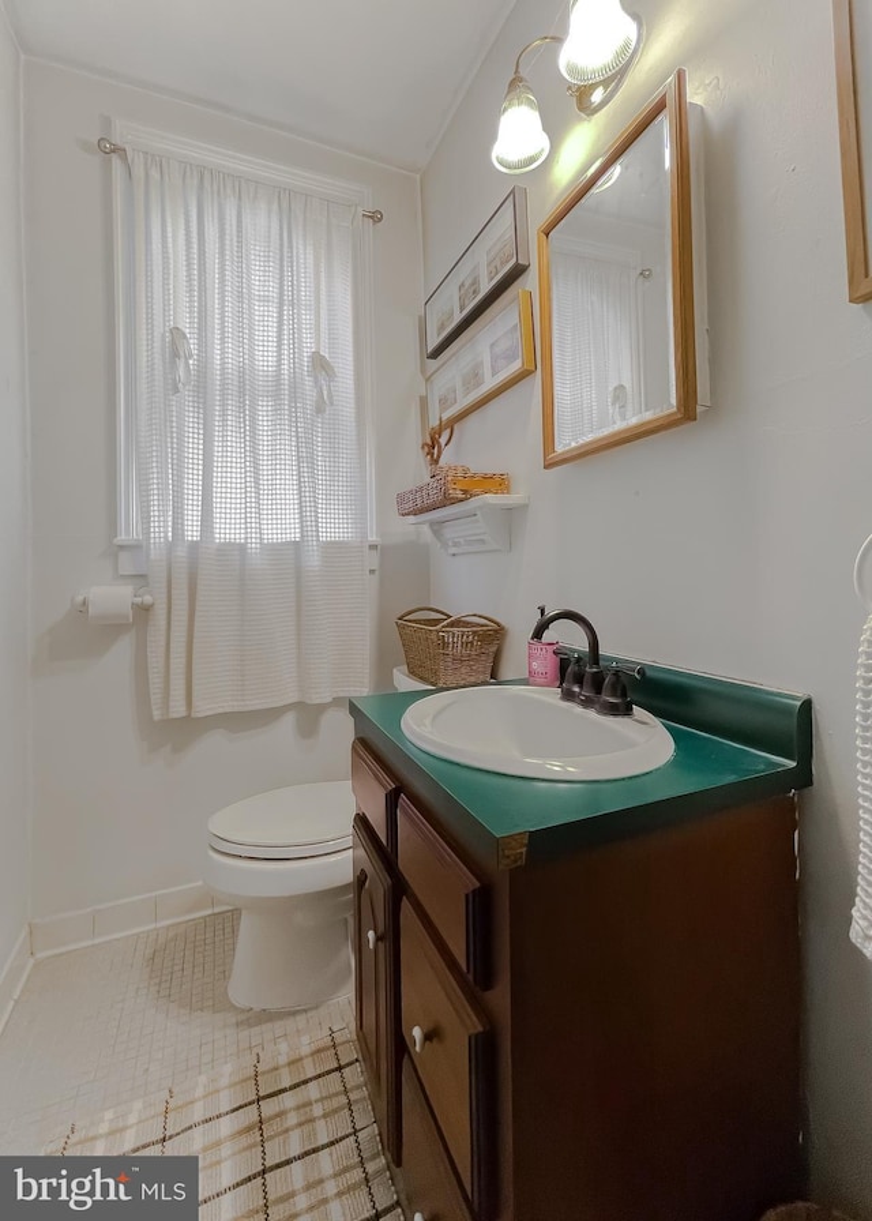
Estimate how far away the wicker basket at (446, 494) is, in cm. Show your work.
Edges: (396, 502), (507, 474)
True span ≈ 30.8 cm
Apparent span = √((507 - 396)² + (502 - 474)²) = 114 px
Focal length ≈ 540 px
Distance = focal length · true span / apparent span = 540 · 30.8 / 114 = 145.9 cm
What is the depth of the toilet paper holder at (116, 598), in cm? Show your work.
Edges: (72, 601), (152, 596)
True span ≈ 24.8 cm
Apparent span = √((152 - 72)² + (601 - 596)²) = 80 px
Distance = focal length · true span / apparent span = 540 · 24.8 / 80 = 167.4 cm
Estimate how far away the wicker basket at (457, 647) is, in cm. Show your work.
Edges: (397, 632), (506, 632)
True span ≈ 29.9 cm
Apparent span = 506 - 397 = 109 px
Distance = focal length · true span / apparent span = 540 · 29.9 / 109 = 148.1 cm
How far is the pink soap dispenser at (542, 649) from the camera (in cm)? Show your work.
Edges: (542, 606), (544, 687)
True span ≈ 17.1 cm
Apparent span = √((544 - 542)² + (687 - 606)²) = 81 px
Distance = focal length · true span / apparent span = 540 · 17.1 / 81 = 114.0 cm
